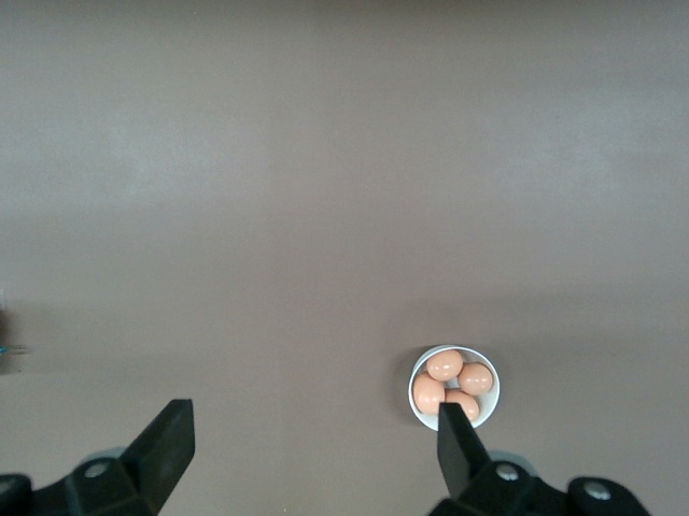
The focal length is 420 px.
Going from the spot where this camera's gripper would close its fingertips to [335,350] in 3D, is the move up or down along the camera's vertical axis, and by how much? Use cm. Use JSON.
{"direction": "down", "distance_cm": 6.6}

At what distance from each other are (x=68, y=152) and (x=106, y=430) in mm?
390

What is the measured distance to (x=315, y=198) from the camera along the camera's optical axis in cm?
55.1

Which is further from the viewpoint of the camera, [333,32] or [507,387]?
[507,387]

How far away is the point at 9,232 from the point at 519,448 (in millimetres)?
768

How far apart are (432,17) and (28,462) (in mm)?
828

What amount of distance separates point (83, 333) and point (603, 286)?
0.719 m

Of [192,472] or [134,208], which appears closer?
[134,208]

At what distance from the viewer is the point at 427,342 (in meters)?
0.573

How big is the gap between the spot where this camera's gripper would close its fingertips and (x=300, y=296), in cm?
40.6

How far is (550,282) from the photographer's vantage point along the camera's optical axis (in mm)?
563

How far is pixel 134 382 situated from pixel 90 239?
207 mm

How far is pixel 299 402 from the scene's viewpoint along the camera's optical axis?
22.99 inches

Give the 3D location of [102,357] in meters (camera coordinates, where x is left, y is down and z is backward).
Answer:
(0.342, 0.137, -0.578)

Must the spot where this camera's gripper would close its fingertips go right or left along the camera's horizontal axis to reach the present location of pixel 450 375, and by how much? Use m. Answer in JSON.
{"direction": "right", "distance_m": 0.142}

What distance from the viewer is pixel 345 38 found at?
1.730ft

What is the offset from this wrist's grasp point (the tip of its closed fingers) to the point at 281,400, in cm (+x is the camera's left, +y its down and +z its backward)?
(8.1, 13.8, -42.0)

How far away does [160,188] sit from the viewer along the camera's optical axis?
55.0 cm

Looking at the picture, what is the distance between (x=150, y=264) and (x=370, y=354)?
12.78 inches

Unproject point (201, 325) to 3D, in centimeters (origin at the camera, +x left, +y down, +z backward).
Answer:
(20.0, 9.0, -57.2)

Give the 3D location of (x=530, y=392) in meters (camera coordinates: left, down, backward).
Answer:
(-0.257, 0.187, -0.580)

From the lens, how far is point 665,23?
524mm

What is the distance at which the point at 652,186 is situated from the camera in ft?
1.793

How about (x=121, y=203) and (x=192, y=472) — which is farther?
(x=192, y=472)

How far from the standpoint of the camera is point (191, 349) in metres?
0.576
